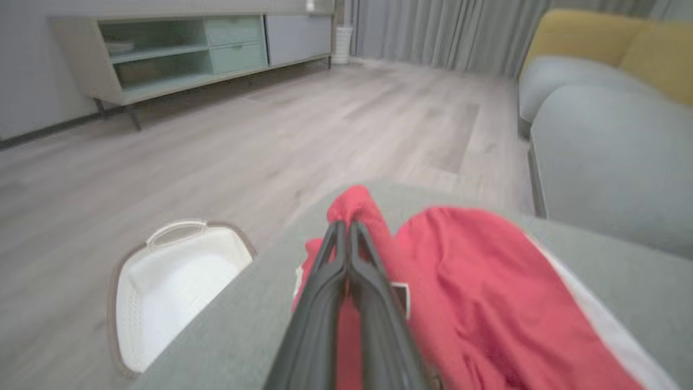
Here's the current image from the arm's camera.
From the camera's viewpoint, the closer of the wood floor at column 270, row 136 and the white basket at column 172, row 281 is the white basket.
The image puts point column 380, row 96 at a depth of 2.0 m.
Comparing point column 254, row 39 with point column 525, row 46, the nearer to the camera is point column 254, row 39.
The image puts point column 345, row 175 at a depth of 1.1 m.
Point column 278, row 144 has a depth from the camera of 1.3 m.
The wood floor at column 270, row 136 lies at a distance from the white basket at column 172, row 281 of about 1.0 m.
